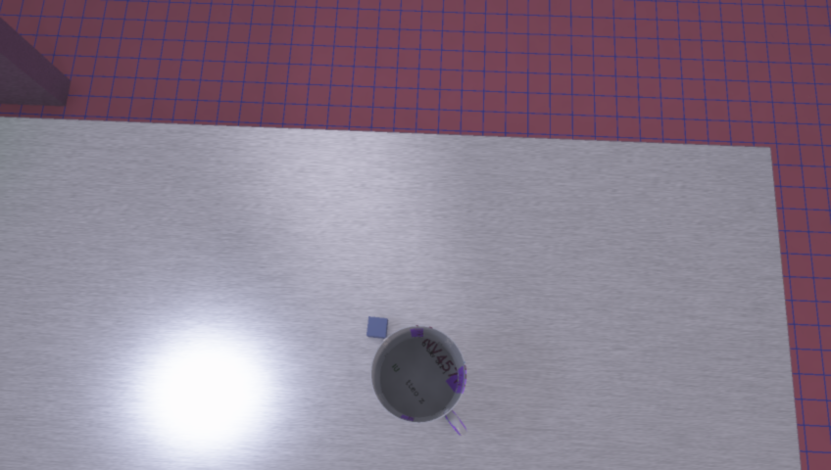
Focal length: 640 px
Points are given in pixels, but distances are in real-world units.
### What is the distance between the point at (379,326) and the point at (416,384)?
79 millimeters

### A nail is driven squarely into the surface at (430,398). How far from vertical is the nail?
0°

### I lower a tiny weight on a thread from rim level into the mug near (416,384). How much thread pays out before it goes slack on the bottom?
117 millimeters

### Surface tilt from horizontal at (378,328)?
0°

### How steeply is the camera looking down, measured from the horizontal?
76°

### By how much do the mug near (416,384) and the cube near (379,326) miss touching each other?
13 millimeters

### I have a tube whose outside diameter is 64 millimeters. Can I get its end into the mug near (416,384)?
Yes

